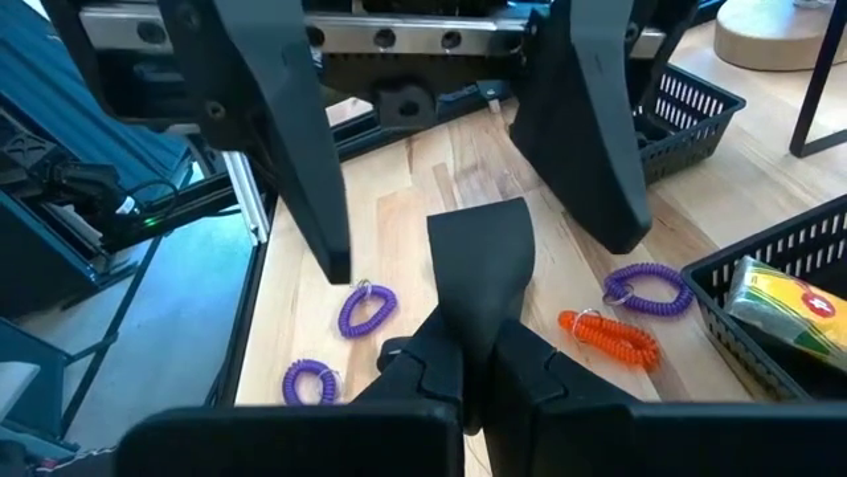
| width (the orange coil located at x=609, y=337) | 2.3 cm |
| the orange coil located at x=609, y=337 depth | 28.4 cm |
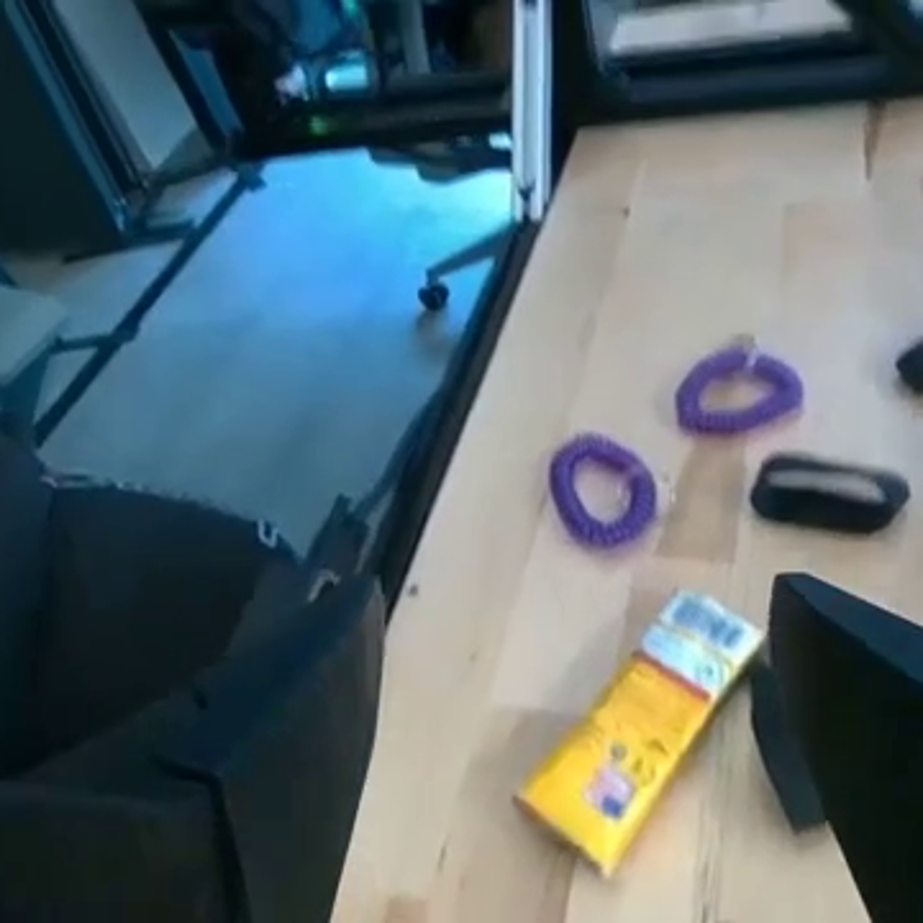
| width (the yellow box located at x=647, y=731) | 3.3 cm |
| the black clip located at x=829, y=493 depth | 31.6 cm |
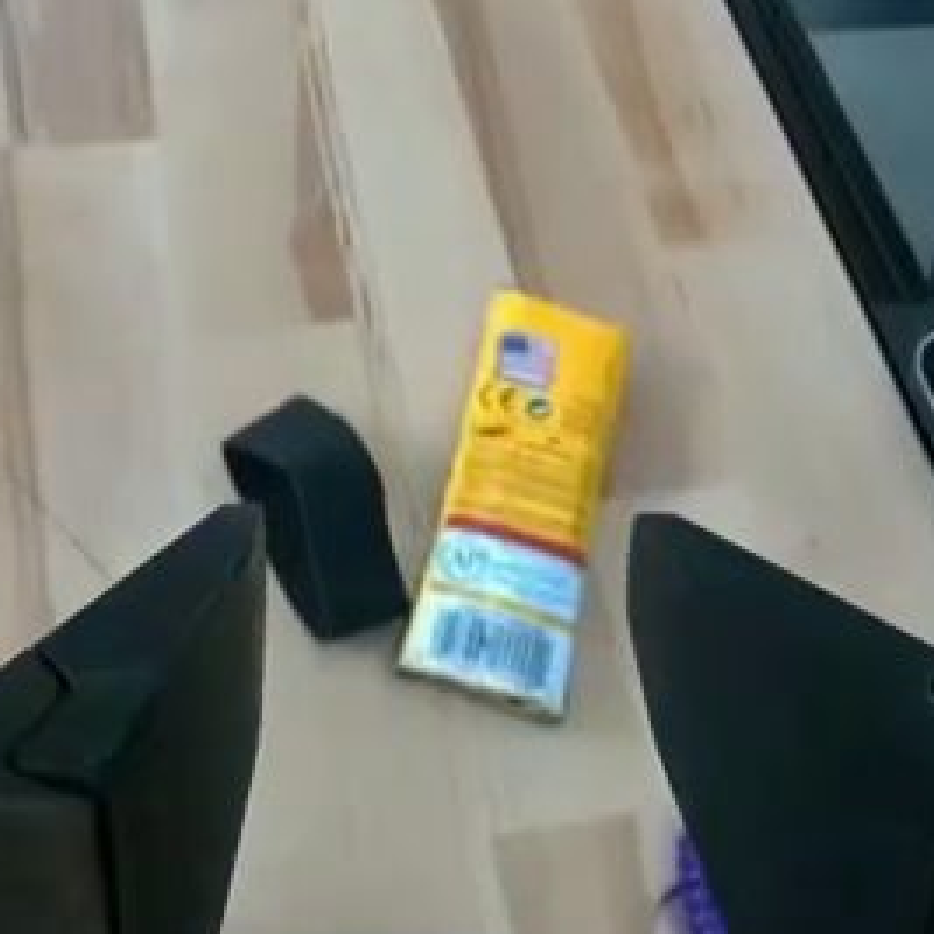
| the small black clip located at x=320, y=512 depth | 24.0 cm |
